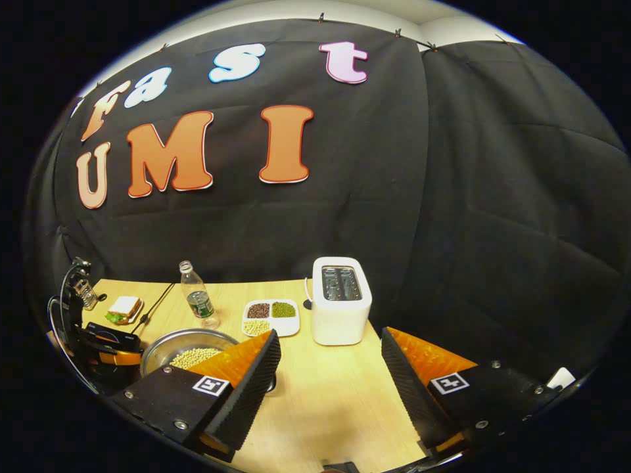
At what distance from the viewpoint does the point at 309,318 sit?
0.529 metres

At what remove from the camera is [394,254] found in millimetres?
820

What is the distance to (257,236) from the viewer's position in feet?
2.287

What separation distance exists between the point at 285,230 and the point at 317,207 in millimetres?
138

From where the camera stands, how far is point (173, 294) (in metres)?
0.589

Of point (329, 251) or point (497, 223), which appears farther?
point (329, 251)

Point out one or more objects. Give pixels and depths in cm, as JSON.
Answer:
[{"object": "pot", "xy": [170, 343], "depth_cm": 31.9}]

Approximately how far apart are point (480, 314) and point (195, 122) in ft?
3.788

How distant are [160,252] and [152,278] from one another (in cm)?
17.4

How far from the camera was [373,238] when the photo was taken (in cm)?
77.3

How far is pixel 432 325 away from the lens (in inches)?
27.53

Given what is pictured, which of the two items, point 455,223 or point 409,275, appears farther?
point 409,275

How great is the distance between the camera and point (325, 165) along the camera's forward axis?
0.621 m

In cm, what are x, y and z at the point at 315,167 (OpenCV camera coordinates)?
(-0.3, -24.3, 61.9)

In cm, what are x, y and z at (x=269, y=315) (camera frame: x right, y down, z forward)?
(-12.9, 24.4, 52.7)

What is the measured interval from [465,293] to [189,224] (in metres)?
0.998

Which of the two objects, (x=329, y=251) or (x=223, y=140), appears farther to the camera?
(x=329, y=251)

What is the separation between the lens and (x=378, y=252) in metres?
0.805
